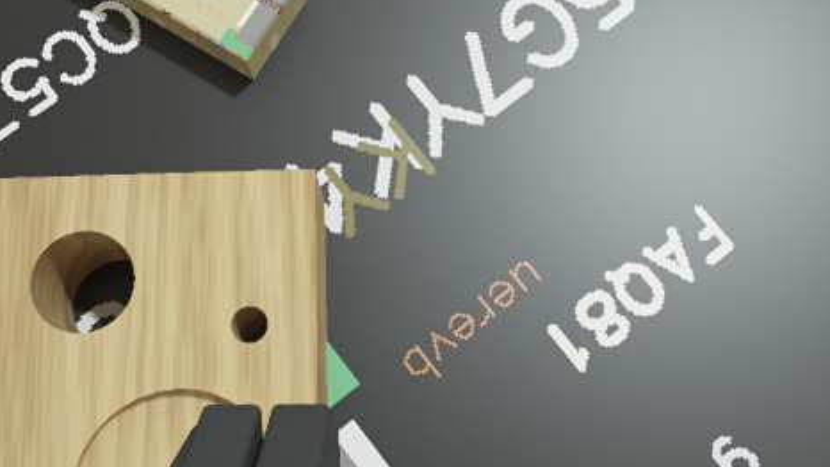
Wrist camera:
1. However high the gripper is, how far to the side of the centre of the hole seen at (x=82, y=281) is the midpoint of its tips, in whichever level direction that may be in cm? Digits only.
6.8
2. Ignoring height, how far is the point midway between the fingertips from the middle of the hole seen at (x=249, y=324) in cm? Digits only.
3.5
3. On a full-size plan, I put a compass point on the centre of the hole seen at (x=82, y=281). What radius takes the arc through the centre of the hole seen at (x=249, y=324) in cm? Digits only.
3.7
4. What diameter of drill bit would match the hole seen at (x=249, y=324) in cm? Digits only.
0.8
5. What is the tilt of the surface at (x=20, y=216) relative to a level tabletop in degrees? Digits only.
0
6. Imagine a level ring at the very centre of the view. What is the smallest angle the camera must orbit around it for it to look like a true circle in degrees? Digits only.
11
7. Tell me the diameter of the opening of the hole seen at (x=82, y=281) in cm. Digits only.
2.2
